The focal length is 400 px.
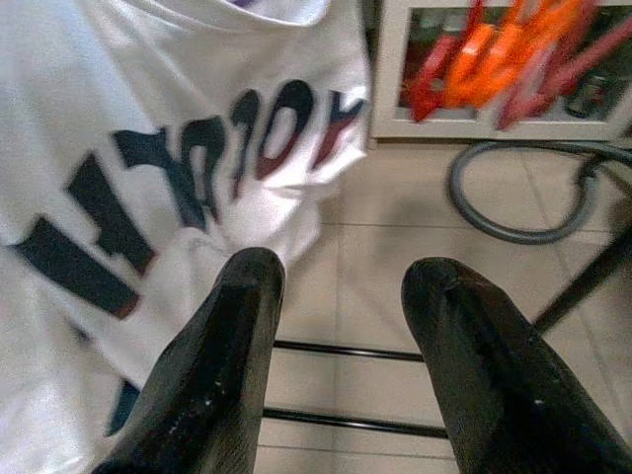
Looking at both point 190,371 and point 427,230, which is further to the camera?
point 427,230

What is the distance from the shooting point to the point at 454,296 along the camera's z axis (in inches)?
3.02

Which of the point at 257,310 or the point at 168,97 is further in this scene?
the point at 168,97

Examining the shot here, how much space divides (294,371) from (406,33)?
755 mm

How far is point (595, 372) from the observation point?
74.8cm

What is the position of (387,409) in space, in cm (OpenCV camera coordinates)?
(12.8, 31.5, 71.0)

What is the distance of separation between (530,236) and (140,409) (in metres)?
0.974

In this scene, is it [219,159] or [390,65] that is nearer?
[219,159]

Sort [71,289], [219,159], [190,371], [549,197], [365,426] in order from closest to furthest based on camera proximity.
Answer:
[190,371] < [71,289] < [219,159] < [365,426] < [549,197]

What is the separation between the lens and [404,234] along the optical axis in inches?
36.31

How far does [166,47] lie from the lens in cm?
21.0

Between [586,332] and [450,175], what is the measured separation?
45.3cm

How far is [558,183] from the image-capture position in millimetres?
995

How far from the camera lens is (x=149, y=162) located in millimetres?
233

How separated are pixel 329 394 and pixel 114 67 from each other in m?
0.671

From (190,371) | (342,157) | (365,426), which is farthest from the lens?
(365,426)

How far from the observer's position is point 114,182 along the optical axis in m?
0.218

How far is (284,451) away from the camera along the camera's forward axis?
26.78 inches

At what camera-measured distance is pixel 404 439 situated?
0.681 m

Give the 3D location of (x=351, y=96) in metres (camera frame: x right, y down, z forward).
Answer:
(0.036, -0.139, 0.404)

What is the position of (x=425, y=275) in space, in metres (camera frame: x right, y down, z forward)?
(0.024, 0.009, 0.088)

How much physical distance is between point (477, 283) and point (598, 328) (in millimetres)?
917

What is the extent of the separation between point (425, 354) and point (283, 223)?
34.2 cm
